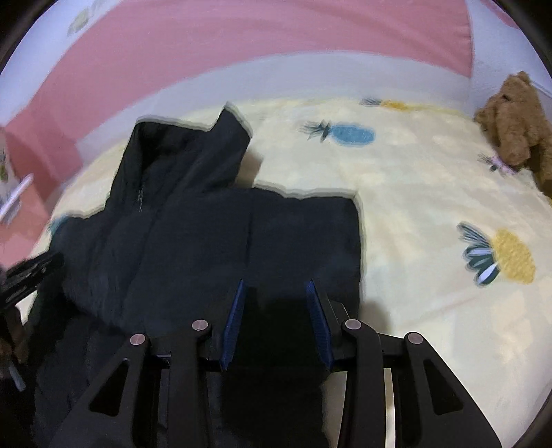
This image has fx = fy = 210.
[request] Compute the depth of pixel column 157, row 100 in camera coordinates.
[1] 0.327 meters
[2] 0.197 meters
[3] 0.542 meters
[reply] [3] 0.542 meters
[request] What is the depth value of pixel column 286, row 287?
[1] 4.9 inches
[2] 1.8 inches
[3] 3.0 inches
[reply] [1] 4.9 inches
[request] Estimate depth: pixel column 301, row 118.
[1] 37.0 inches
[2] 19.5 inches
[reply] [2] 19.5 inches
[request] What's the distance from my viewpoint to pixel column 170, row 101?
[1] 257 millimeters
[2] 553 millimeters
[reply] [2] 553 millimeters
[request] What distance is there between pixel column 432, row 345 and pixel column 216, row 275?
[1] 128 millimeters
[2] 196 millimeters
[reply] [2] 196 millimeters
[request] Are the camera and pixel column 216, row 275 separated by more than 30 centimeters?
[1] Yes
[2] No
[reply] [2] No
